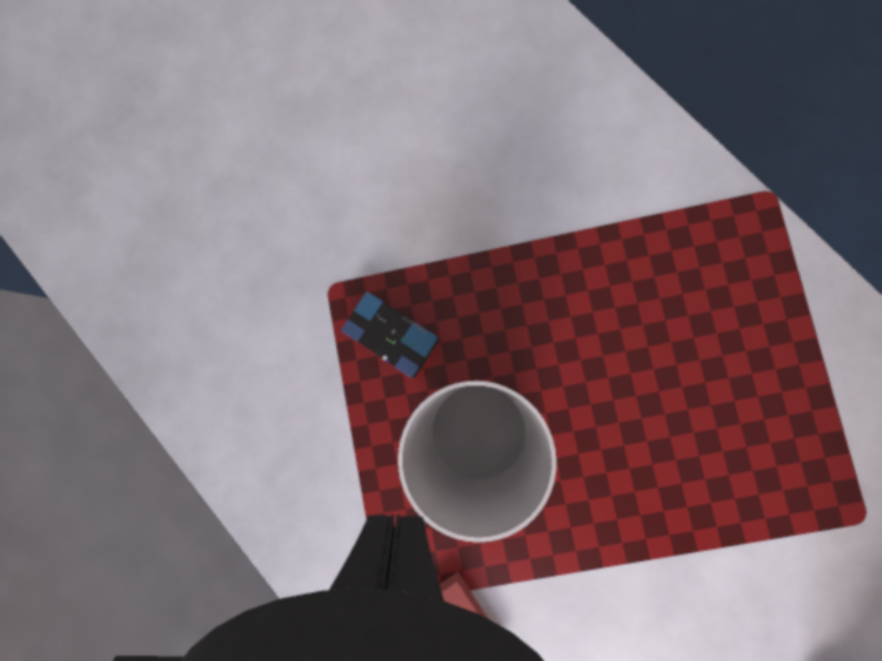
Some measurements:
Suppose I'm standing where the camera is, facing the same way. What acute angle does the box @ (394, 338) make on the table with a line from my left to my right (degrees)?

33°

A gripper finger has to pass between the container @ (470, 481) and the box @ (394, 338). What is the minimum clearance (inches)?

1.1 in

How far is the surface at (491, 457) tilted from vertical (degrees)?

90°

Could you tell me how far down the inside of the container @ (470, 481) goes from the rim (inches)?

5.4 in

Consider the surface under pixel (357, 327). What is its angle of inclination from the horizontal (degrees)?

0°

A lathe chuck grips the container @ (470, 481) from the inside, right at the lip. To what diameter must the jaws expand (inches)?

3.1 in

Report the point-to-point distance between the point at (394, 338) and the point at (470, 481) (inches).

5.0 in

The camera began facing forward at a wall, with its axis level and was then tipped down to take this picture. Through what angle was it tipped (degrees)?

83°

